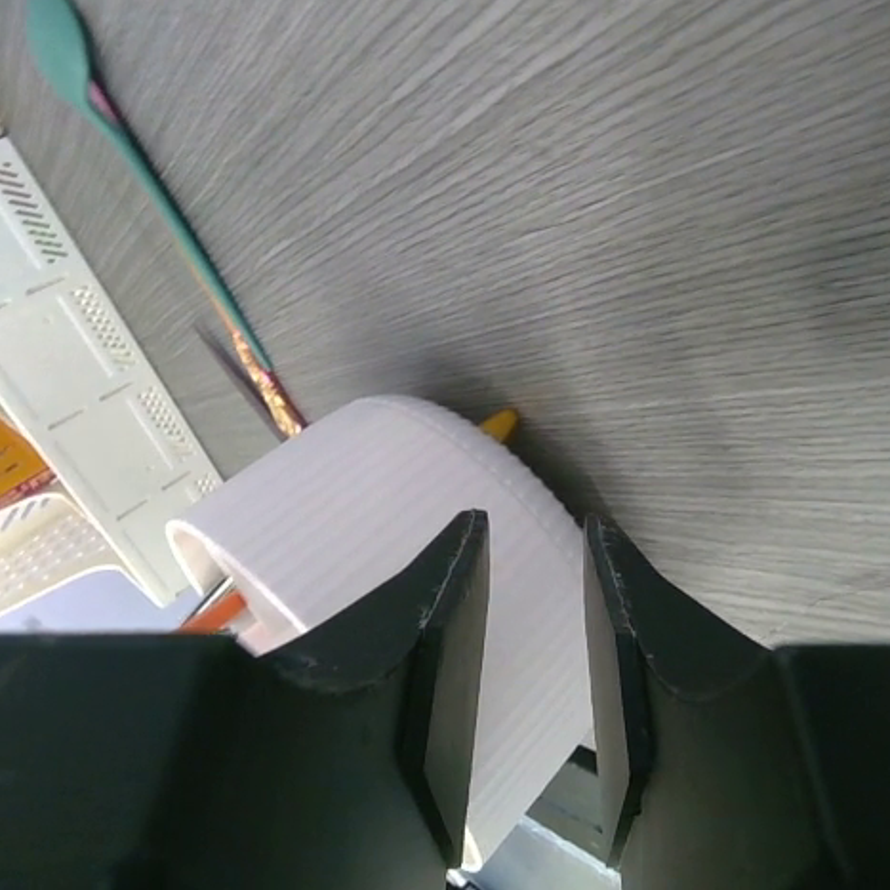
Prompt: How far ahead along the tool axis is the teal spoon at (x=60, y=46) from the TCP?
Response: about 8.9 inches

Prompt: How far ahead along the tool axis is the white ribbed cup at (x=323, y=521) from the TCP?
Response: about 1.2 inches

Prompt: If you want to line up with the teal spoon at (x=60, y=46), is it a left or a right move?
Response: left

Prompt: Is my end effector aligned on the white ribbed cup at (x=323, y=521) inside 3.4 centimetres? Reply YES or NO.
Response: NO

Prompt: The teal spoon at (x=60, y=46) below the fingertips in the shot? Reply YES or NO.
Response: NO

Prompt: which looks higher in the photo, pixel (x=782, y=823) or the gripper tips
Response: the gripper tips

